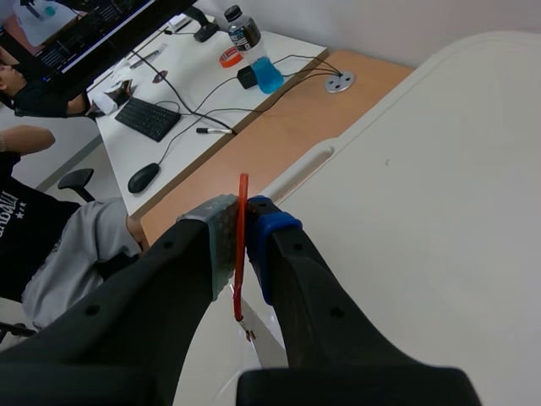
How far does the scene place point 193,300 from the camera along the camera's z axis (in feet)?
0.309

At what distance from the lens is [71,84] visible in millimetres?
1091

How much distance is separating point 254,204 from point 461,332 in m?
0.190

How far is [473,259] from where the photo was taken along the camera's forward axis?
24.4cm

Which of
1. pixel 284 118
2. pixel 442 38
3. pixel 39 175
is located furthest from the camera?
pixel 39 175

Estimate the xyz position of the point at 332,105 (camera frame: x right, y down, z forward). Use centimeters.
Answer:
(13.4, -22.3, 77.1)

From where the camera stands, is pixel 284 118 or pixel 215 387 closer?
pixel 215 387

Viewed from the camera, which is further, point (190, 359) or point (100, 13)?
point (100, 13)

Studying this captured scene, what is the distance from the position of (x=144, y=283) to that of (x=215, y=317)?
26.2 centimetres

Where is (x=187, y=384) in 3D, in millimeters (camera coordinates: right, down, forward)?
(-78, 162, 289)

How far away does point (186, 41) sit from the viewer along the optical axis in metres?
1.443

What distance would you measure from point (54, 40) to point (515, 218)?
1.264 meters

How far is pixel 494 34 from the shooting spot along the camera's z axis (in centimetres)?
35.9

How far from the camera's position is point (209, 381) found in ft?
0.923

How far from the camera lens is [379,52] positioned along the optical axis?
2.524 ft

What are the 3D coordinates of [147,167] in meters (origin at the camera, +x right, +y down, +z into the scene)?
(-0.357, -0.095, 0.922)

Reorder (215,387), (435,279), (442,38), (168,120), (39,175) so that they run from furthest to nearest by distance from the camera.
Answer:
(39,175)
(168,120)
(442,38)
(215,387)
(435,279)

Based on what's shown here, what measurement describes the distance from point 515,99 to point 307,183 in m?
0.211

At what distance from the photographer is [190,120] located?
39.30 inches

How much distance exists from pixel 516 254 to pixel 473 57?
9.13 inches

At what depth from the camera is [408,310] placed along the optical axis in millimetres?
244

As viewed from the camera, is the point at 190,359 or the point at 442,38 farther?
the point at 442,38

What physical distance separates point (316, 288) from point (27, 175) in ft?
12.159
